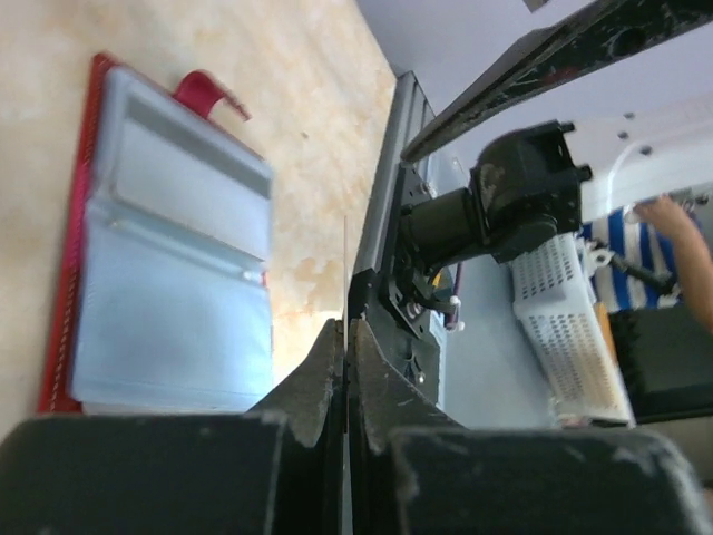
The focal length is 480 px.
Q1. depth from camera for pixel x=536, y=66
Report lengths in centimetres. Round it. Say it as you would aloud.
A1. sixteen centimetres

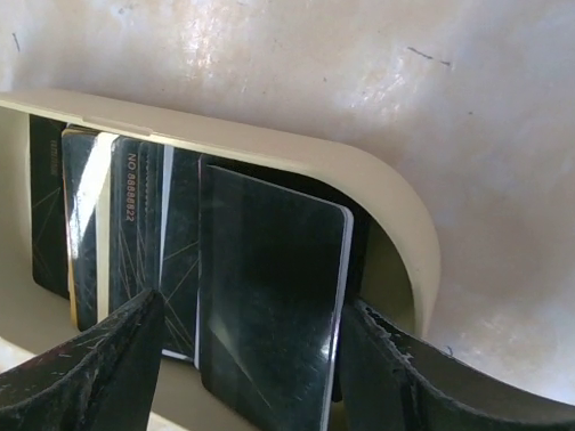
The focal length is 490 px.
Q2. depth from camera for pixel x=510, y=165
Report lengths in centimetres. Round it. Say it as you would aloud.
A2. fourteen centimetres

